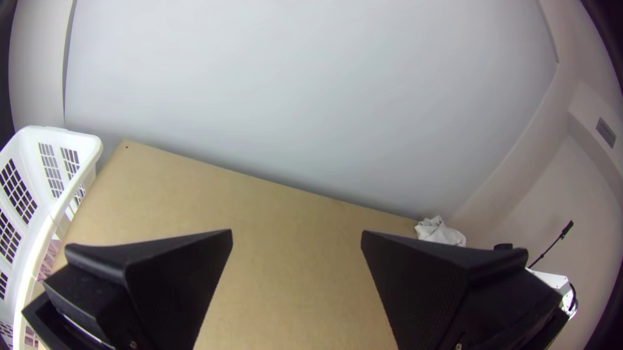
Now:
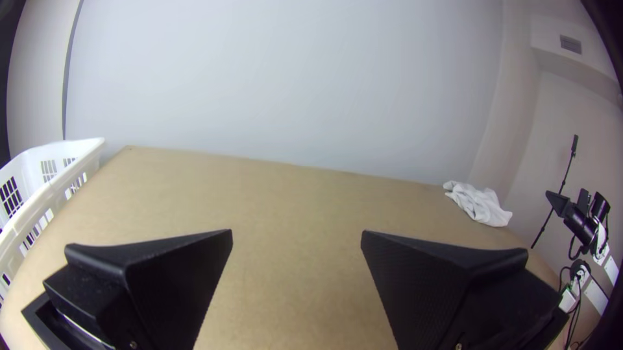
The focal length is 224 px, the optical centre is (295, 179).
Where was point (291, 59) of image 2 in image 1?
[311, 74]
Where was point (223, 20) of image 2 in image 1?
[245, 14]
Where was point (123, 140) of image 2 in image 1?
[124, 121]
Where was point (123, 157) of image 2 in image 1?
[121, 161]
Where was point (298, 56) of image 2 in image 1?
[320, 73]
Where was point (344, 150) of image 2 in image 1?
[342, 170]
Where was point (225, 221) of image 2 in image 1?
hidden
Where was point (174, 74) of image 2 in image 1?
[182, 66]
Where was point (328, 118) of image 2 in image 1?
[334, 140]
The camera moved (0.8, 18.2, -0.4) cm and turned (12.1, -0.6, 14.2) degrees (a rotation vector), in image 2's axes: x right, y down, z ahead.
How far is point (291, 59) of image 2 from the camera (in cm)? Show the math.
Match in image 1: (311, 74)
Lens distortion: too large to triangulate
Depth by eye ≈ 55.4 cm
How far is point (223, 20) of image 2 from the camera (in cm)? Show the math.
Match in image 1: (245, 14)
Lens distortion: too large to triangulate
Depth by eye ≈ 46.1 cm
